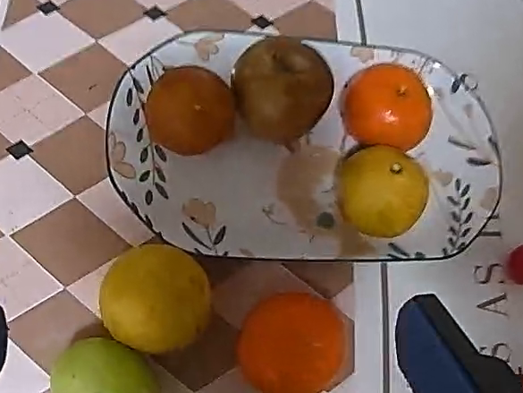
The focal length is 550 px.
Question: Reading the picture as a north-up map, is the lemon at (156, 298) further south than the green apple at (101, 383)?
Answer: no

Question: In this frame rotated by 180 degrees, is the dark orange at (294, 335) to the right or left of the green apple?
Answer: left

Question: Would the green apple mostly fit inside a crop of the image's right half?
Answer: no

